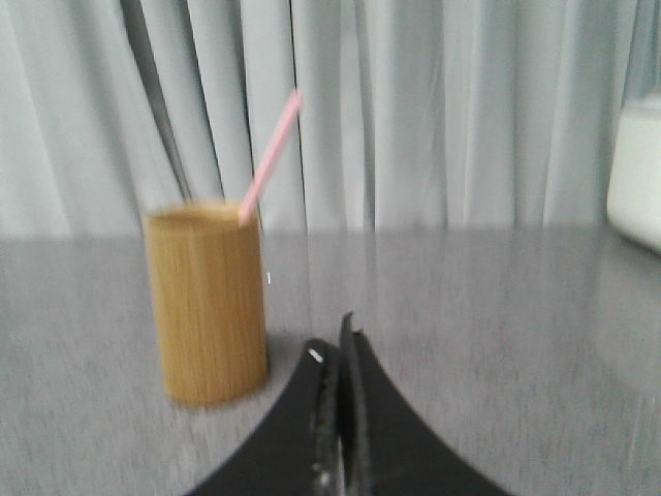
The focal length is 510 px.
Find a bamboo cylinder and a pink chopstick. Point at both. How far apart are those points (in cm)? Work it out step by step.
Bamboo cylinder: pixel (205, 258), depth ≈ 34.3 cm
Pink chopstick: pixel (287, 118), depth ≈ 34.0 cm
Difference in the image plane ≈ 10.9 cm
Depth difference = 34.3 - 34.0 = 0.3 cm
Total distance = √(difference in the image plane² + depth difference²) = √(10.9² + 0.3²) = 10.9 cm
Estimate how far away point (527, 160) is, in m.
0.760
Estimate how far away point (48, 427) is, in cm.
35.6
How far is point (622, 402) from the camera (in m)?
0.352
